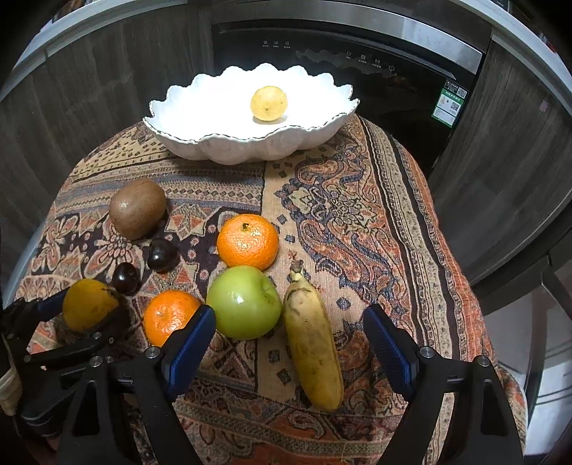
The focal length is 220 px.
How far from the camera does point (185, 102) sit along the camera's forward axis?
0.266 meters

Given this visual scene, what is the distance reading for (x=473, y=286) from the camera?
1.672ft

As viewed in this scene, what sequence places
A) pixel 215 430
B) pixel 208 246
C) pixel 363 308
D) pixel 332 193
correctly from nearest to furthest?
1. pixel 215 430
2. pixel 363 308
3. pixel 208 246
4. pixel 332 193

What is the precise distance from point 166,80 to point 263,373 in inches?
24.88

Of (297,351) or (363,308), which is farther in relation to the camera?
(363,308)

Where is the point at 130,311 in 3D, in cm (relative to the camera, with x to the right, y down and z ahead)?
(-13.7, 5.6, 14.9)

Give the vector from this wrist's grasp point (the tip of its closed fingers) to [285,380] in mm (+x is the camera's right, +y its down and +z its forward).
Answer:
(-4, 56, 3)

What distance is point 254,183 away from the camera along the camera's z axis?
23.0 centimetres

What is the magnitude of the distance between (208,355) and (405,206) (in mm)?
241

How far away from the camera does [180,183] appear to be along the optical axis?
229mm

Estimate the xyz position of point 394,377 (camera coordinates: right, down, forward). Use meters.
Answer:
(0.042, 0.053, 0.069)

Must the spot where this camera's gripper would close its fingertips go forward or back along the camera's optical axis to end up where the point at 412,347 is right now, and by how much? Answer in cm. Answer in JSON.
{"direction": "back", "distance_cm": 5.6}

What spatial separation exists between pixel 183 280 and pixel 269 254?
3.08 inches

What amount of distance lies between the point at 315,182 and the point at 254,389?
0.203 meters

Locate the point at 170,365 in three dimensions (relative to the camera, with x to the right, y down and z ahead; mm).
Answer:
(-44, 44, 65)

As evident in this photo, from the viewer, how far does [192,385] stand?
0.409 feet

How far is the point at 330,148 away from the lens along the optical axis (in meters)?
0.271

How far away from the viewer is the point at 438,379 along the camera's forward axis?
0.176ft

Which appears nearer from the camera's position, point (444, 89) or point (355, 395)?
point (355, 395)

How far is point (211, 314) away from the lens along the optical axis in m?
0.108

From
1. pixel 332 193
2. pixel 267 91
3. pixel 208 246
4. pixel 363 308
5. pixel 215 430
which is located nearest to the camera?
pixel 215 430

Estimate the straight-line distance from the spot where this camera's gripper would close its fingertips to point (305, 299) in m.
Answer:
0.017

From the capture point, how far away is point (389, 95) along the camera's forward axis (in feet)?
1.019

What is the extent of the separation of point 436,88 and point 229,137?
1.199 feet

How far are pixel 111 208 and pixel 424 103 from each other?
1.597 ft

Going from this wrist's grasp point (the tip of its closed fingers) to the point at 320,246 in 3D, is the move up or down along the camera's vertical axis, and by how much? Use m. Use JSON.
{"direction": "up", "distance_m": 0.037}

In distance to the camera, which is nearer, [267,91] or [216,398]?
[216,398]
